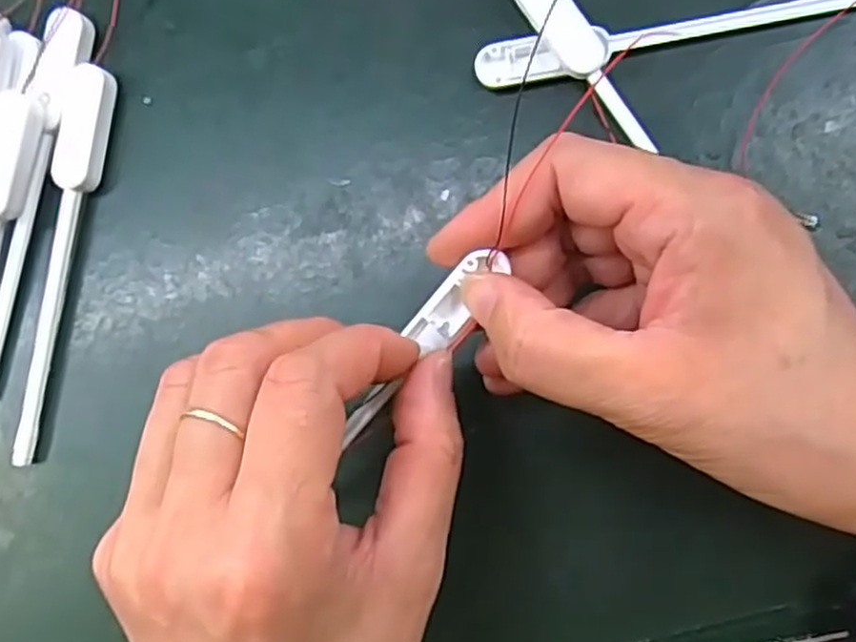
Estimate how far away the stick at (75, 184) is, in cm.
27.6
